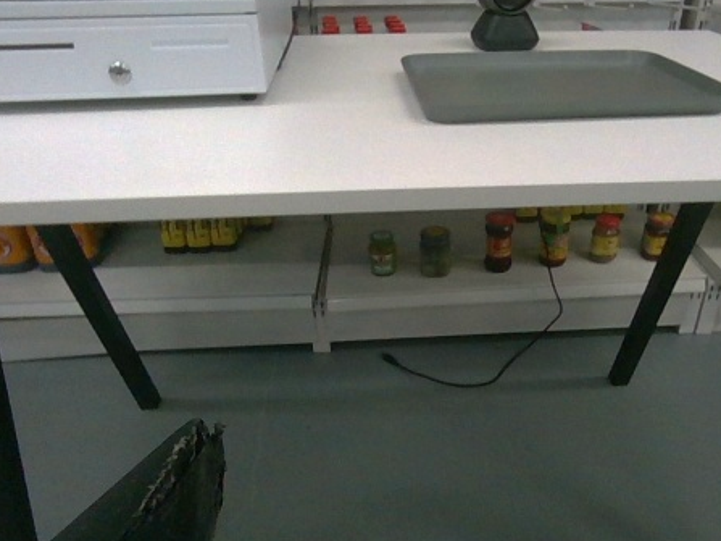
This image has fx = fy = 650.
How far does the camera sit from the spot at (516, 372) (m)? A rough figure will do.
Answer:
1.47 m.
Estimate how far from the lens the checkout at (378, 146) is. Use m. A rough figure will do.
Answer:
0.62 m.
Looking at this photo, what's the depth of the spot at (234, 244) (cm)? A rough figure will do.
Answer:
169 cm.
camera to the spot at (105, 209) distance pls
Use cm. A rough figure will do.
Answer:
53 cm.
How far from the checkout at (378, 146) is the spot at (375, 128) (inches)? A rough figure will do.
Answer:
2 in.
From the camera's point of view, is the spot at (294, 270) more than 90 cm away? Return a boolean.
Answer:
True
